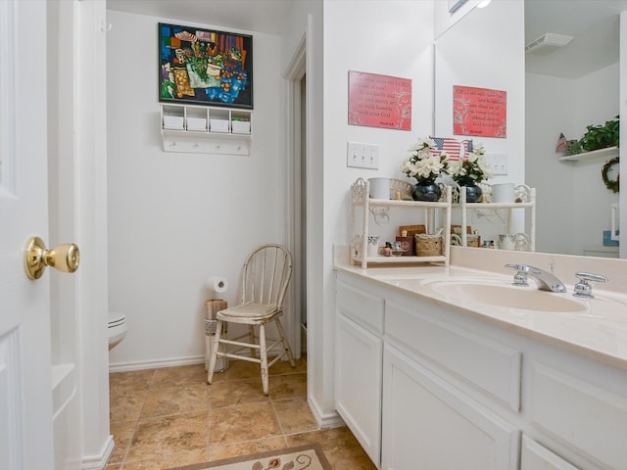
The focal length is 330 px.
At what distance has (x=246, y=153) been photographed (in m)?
2.51

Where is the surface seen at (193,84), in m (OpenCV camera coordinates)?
(-0.85, -1.07, 2.34)

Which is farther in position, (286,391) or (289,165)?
(289,165)

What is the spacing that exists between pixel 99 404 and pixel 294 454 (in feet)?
2.80

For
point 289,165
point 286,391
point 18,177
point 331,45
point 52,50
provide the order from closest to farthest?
point 18,177 < point 52,50 < point 331,45 < point 286,391 < point 289,165

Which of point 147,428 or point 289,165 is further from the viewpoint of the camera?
point 289,165

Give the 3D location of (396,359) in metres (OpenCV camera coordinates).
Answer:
(0.27, 0.41, 1.09)

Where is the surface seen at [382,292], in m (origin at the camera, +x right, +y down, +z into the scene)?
(0.25, 0.21, 1.19)

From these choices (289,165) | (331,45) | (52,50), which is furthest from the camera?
(289,165)

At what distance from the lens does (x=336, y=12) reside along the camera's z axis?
161 centimetres

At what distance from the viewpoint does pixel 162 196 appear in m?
2.38

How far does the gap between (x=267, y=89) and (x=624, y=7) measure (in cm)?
205

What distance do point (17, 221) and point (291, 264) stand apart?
6.37ft

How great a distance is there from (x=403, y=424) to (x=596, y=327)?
0.65 metres

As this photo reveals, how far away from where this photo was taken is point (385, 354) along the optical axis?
1163 mm

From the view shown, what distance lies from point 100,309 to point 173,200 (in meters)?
1.16

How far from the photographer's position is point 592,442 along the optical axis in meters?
0.53

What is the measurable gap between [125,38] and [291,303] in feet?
7.23

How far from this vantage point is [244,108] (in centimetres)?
243

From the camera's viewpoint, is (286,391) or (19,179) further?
(286,391)

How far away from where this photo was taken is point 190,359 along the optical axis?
2.43 m

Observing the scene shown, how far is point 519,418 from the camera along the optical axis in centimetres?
67

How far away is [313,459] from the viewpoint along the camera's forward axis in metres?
1.40
